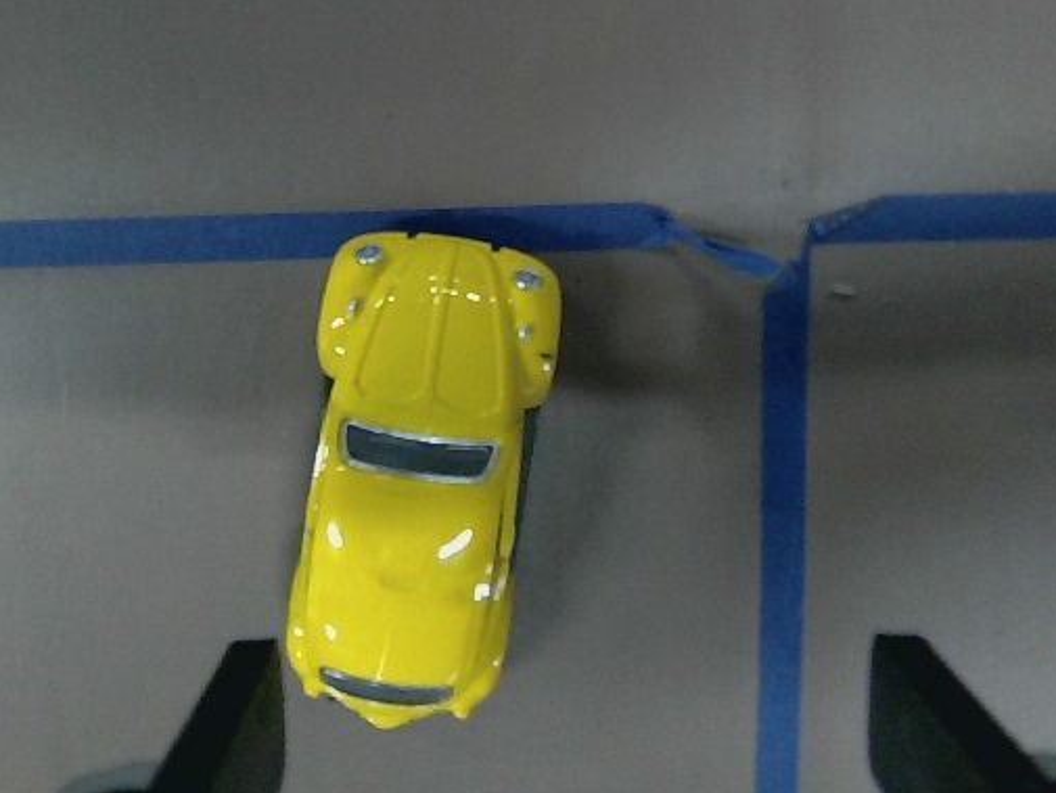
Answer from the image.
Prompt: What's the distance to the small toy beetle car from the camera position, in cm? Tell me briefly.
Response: Depth: 18.3 cm.

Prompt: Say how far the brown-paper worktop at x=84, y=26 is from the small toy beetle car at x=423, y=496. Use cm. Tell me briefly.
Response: approx 12.2 cm

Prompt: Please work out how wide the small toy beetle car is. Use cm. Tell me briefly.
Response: Close to 4.1 cm.

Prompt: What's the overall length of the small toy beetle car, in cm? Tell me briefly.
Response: I'd guess 10.2 cm.

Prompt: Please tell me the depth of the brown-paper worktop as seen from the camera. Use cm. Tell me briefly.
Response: The brown-paper worktop sits about 20.3 cm away.

